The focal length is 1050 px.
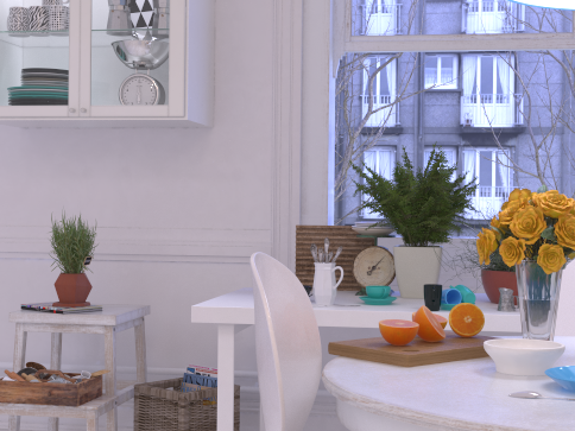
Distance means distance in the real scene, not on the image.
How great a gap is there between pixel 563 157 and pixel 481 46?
3.27 meters

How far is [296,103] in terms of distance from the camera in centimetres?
417

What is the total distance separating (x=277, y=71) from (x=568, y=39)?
45.2 inches

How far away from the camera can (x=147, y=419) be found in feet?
12.5

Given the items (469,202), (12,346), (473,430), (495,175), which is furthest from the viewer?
(495,175)

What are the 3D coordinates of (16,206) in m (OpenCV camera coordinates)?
(-1.12, -0.04, 4.38)

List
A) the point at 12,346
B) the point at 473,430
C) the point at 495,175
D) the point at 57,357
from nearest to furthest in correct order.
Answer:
the point at 473,430 < the point at 57,357 < the point at 12,346 < the point at 495,175

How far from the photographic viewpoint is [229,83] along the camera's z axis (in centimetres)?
421

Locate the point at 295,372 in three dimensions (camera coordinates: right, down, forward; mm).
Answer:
(15, 304, 2047)

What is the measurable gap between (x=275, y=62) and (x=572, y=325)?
5.94 ft

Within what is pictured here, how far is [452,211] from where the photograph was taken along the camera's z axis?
3452 millimetres

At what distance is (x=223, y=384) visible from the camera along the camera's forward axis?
3.22m

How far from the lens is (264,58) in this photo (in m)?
4.19

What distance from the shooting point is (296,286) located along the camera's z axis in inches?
81.8

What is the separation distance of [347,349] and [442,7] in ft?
8.00

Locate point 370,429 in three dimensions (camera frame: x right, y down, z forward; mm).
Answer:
(133, 343, 1691)

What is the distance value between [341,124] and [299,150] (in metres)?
3.37

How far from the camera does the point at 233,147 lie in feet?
13.8

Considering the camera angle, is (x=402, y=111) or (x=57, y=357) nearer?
(x=57, y=357)

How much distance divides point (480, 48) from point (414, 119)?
324 cm

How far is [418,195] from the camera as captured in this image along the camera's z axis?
3.48m

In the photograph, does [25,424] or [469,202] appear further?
[25,424]

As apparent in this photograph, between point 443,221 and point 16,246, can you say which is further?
point 16,246
